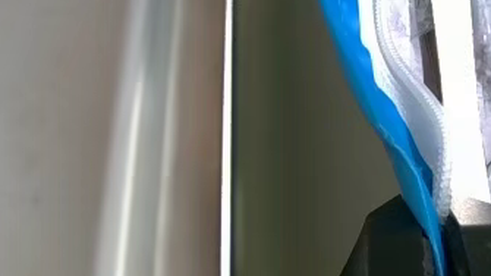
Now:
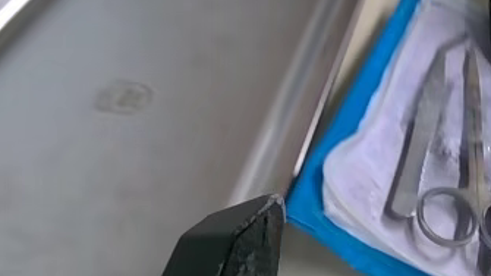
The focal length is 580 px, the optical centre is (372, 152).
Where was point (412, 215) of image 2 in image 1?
hidden
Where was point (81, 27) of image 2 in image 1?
out of view
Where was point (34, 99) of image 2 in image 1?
out of view
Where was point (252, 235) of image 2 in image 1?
on the gripper
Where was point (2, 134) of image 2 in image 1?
out of view
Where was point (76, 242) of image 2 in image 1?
out of view
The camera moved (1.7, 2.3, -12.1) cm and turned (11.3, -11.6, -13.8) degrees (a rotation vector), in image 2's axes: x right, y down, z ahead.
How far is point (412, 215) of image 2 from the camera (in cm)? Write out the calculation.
In image 1: hidden, so can't triangulate
Estimated depth ≈ 21.6 cm
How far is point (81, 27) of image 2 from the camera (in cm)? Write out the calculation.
In image 1: out of view, so can't triangulate
Estimated depth ≈ 31.2 cm
